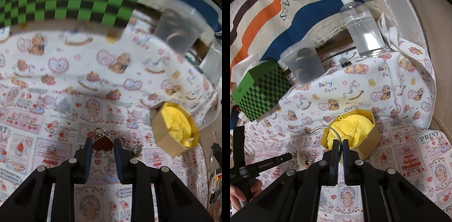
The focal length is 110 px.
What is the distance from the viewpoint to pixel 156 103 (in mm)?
231

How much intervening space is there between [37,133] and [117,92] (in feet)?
0.519

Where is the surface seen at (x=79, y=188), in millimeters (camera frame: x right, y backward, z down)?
(-38, -103, 101)

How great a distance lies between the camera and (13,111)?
12.3cm

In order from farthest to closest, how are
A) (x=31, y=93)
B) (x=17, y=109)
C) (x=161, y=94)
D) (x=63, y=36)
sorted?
(x=161, y=94) > (x=31, y=93) > (x=17, y=109) > (x=63, y=36)

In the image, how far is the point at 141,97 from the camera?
0.213 m

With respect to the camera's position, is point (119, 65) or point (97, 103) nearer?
point (119, 65)

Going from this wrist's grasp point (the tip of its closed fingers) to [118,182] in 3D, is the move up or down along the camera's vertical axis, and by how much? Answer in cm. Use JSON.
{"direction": "down", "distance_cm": 6.2}

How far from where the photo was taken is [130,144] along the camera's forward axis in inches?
6.63

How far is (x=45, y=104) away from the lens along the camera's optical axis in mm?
157

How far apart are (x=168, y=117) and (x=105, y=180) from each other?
0.183 metres

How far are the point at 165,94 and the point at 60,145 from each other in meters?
0.224

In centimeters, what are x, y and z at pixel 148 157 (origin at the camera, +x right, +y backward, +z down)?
(6.6, -16.3, 8.0)

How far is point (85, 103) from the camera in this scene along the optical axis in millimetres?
187

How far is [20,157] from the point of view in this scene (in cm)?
9.2

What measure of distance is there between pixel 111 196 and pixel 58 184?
0.317ft

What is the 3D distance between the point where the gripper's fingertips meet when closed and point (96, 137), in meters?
0.026

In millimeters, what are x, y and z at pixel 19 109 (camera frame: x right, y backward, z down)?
(-157, -129, -4)

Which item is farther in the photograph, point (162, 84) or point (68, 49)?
point (162, 84)

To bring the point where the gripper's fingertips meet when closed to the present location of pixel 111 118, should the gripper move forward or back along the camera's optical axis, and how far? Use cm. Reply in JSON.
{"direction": "forward", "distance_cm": 5.8}

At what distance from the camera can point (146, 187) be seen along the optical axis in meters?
0.051

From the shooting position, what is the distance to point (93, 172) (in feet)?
0.405

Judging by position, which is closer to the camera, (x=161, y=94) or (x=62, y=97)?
(x=62, y=97)

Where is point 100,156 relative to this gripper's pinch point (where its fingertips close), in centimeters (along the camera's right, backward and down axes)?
(-0.3, -1.2, 2.7)

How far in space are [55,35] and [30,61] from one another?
0.212 ft

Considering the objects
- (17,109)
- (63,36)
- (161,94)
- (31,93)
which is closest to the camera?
(63,36)

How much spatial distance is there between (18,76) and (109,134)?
0.204m
